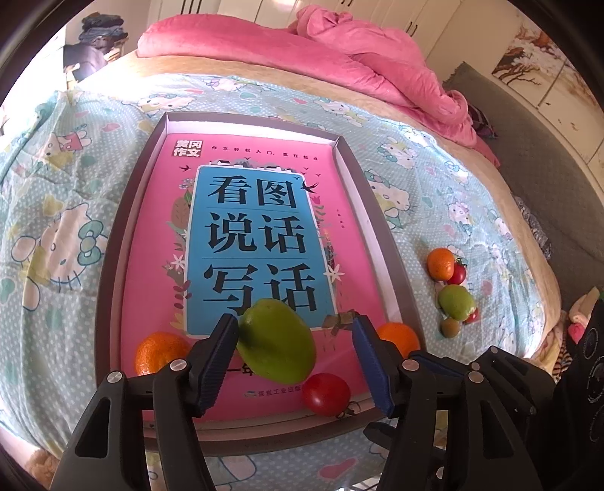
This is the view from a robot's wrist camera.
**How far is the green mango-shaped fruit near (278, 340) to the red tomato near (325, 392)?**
5 cm.

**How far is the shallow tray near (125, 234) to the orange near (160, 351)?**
9 cm.

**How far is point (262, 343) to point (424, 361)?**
9 cm.

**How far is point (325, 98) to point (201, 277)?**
45 cm.

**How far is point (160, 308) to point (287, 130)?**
23 cm.

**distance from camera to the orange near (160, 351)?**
10 cm.

